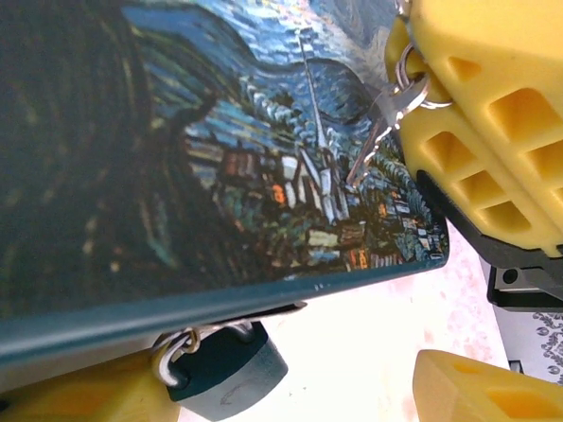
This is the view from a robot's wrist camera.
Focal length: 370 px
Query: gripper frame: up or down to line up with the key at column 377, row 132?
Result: It's up in the gripper's frame.
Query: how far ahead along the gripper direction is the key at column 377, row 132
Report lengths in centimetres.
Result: Estimated 1.4 centimetres.
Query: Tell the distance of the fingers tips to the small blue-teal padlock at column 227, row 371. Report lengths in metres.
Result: approx 0.019 metres
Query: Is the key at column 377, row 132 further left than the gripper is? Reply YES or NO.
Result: NO.
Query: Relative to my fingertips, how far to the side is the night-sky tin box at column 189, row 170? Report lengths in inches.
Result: From here, 0.6 inches to the left.
